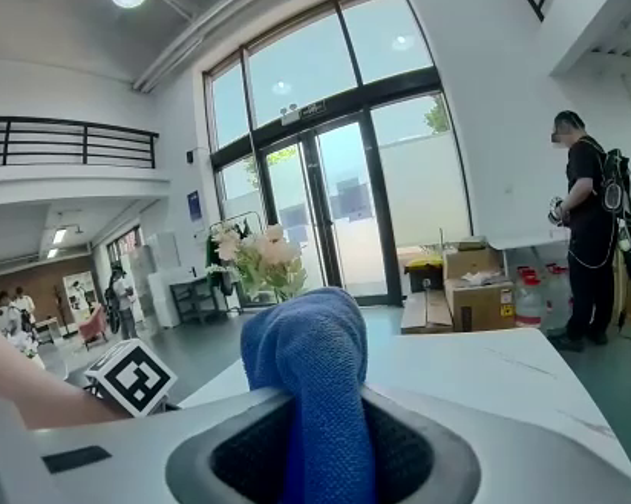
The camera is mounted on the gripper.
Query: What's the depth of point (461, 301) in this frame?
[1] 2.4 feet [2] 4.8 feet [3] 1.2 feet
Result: [2]
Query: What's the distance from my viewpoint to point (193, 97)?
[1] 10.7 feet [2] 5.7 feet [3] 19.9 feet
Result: [1]
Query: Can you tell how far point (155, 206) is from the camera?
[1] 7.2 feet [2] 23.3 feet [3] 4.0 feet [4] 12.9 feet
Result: [4]
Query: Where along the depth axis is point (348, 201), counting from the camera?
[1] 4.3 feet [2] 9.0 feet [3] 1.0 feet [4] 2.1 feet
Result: [2]
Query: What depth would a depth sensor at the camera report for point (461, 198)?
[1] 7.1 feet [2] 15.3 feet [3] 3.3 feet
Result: [1]
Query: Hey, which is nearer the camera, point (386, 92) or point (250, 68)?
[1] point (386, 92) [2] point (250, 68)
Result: [1]
